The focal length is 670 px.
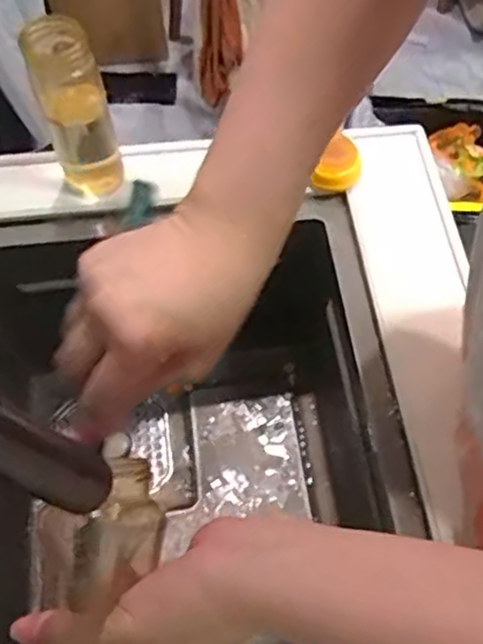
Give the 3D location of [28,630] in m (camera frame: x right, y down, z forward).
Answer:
(-0.103, 0.150, 0.316)

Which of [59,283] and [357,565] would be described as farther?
[59,283]

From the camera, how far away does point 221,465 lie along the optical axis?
75.2 cm

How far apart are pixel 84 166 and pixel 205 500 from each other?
357mm

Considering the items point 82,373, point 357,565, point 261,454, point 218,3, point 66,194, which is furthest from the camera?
point 218,3

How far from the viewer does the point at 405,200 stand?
0.75 meters

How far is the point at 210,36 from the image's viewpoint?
163.2 centimetres

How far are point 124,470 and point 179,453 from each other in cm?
42.2

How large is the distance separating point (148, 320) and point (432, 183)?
1.611 feet

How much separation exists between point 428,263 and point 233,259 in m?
0.44

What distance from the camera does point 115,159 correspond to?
686 mm

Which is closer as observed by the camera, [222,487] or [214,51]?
[222,487]

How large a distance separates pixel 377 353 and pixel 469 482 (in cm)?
18.7

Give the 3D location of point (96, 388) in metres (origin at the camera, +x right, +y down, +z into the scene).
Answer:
(-0.071, 0.035, 0.343)

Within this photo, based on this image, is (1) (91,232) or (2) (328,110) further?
(1) (91,232)

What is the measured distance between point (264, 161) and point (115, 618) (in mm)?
243

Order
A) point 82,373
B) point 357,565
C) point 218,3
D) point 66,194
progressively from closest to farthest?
point 357,565, point 82,373, point 66,194, point 218,3

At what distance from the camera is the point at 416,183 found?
2.421 feet

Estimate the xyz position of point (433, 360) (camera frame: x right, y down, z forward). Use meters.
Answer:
(0.167, 0.035, 0.566)

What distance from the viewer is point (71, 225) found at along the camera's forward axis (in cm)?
68.3

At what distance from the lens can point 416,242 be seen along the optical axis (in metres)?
0.76

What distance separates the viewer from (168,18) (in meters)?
2.03

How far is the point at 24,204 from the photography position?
679 mm
